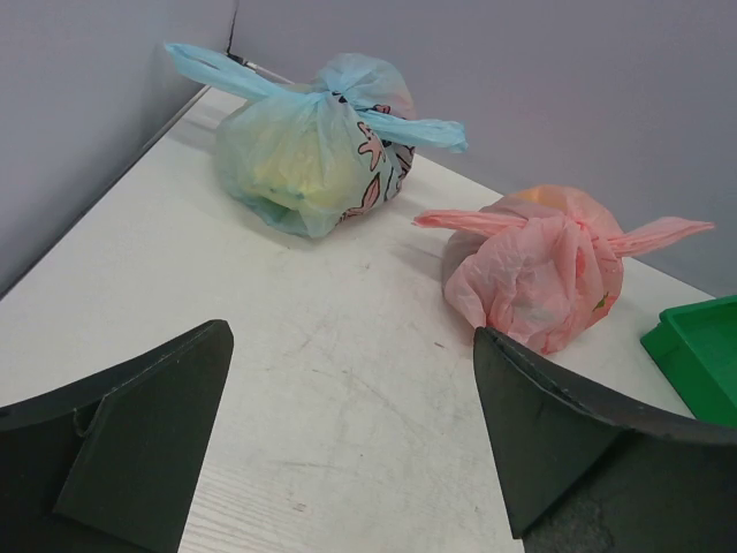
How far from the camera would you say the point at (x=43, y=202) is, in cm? approximately 41.4 cm
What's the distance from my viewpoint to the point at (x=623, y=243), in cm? approximately 53.9 cm
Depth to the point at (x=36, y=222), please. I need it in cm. approximately 41.7 cm
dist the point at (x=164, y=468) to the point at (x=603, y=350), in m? approximately 0.633 m
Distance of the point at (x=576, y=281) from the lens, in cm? approximately 52.4 cm
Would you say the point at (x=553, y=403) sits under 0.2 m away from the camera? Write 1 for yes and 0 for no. 1
